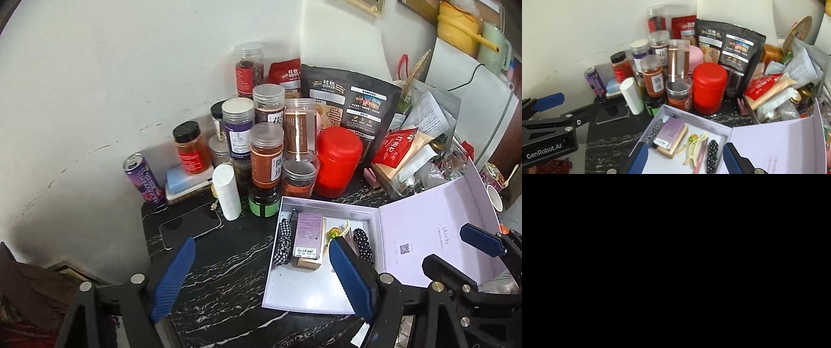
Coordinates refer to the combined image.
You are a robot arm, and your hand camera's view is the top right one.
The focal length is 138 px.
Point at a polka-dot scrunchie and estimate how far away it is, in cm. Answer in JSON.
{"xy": [712, 156], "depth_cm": 34.6}
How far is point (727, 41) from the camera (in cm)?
36.0
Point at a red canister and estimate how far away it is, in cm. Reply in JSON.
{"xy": [710, 88], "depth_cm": 36.5}
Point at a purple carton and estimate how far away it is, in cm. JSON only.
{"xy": [669, 134], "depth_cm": 35.7}
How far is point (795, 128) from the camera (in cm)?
22.2
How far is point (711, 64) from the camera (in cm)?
39.1
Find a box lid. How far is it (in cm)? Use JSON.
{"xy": [778, 151], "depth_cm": 22.1}
